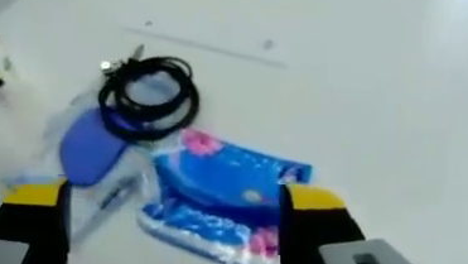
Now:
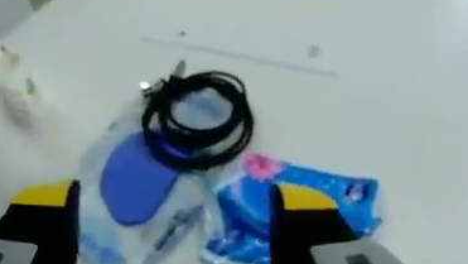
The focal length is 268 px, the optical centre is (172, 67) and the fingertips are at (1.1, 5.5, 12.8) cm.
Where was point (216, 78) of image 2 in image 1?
[169, 63]
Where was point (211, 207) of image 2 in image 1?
[149, 174]
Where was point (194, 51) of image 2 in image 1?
[157, 38]
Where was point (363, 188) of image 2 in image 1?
[297, 172]
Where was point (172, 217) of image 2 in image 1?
[116, 182]
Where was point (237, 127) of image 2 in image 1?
[182, 106]
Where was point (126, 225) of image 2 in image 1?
[77, 186]
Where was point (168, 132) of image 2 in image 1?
[122, 107]
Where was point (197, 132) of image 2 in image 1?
[146, 108]
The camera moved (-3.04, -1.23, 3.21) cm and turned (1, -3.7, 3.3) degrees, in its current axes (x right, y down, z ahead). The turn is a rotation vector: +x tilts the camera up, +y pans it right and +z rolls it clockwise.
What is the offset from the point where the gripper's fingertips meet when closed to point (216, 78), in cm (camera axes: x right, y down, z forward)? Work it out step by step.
Match in image 1: (169, 63)
Lens distortion: small
Corrected for the turn = (169, 63) rotated by (-1, 3.7, -3.3) degrees = (186, 67)
Parallax in x = 186 - 216 = -30 px
Pixels from centre = 186 - 172 = 14 px
Depth = (focal length × move right - pixels from centre × move ahead) / parallax = (268 × (-3.04) - 14 × 3.21) / (-30) = (-814.72 - 44.94) / (-30) = -859.66 / (-30) = 28.7 cm
Right of the camera = (x - centre x) × depth / focal length = (216 - 172) × 28.7 / 268 = 4.7 cm
Down from the camera = (y - centre y) × depth / focal length = (78 - 67) × 28.7 / 268 = 1.2 cm
Offset = (right, down, depth) - fingertips = (4.7, 1.2, 28.7) - (1.1, 5.5, 12.8) = (3.6, -4.3, 15.9) cm
Would the fingertips close on that exact spot? no
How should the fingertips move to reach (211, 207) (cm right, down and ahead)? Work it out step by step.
Match in image 1: (149, 174)
Lens distortion: too large to triangulate
Estimated depth ≈ 18.0 cm
Right of the camera ≈ 2.9 cm
Down from the camera ≈ 10.5 cm
Offset = (right, down, depth) - fingertips = (2.9, 10.5, 18.0) - (1.1, 5.5, 12.8) = (1.8, 5.0, 5.2) cm
Would the fingertips close on that exact spot? no
